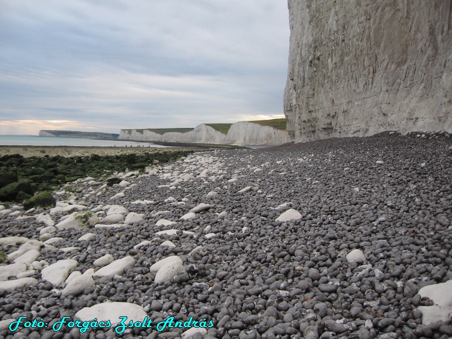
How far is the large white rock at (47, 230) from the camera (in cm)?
460.9
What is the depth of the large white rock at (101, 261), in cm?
328.5
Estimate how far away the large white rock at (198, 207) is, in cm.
505.1
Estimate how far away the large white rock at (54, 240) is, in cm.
413.3
